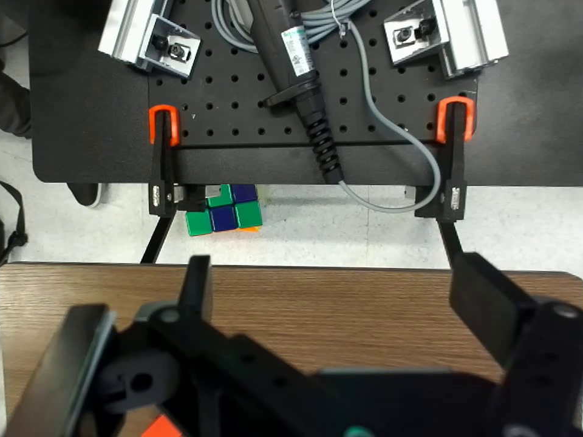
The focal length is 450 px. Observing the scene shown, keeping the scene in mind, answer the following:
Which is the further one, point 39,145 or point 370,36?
point 39,145

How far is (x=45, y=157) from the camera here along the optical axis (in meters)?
0.508

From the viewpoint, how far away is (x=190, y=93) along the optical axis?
47.7 centimetres

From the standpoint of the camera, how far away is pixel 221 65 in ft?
1.542

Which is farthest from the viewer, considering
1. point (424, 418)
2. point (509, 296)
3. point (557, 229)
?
point (557, 229)

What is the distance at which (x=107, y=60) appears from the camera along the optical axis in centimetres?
48.7

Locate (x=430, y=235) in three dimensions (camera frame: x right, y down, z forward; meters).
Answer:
(0.347, 0.044, 1.151)

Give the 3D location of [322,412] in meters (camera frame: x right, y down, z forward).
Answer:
(0.005, 0.032, 0.074)

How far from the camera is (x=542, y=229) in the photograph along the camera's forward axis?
3.679 ft

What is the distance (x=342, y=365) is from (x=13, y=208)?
119.2 centimetres

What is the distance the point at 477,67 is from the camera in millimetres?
421

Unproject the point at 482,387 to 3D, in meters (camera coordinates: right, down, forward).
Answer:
(0.039, 0.035, 0.095)

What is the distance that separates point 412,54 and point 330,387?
0.407m

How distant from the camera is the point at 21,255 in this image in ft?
4.191

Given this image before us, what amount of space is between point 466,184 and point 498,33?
13.4 centimetres

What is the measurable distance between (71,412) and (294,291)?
40.5 centimetres

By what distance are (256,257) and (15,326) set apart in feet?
2.401

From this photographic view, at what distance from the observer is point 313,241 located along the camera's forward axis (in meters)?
1.185

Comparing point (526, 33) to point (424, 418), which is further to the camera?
point (526, 33)

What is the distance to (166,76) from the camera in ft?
1.571

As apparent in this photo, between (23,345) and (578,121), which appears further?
(23,345)

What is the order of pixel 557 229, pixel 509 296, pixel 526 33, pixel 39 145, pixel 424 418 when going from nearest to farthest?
pixel 424 418 < pixel 509 296 < pixel 526 33 < pixel 39 145 < pixel 557 229

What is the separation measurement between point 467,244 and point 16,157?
4.151ft
